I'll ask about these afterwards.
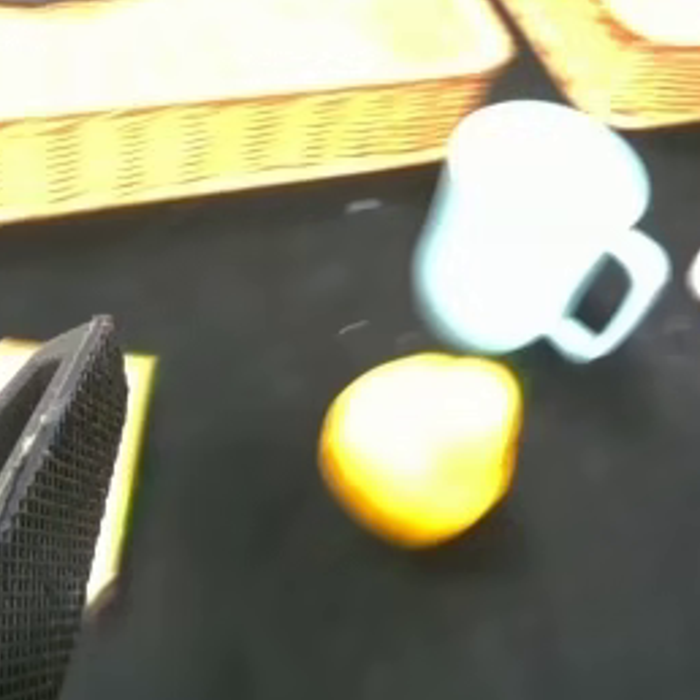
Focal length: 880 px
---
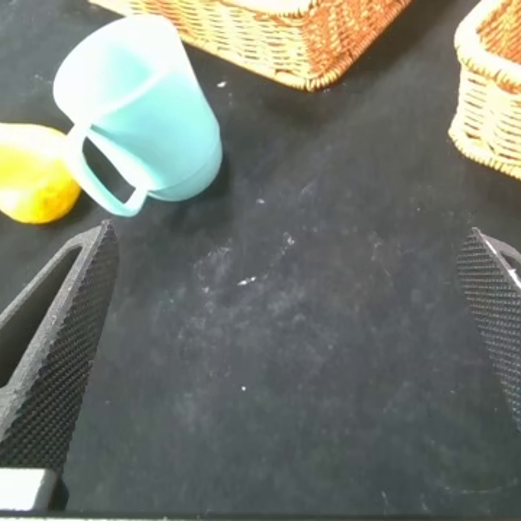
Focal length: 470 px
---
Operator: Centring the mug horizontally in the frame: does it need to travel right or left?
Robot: right
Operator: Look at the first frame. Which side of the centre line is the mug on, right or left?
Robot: right
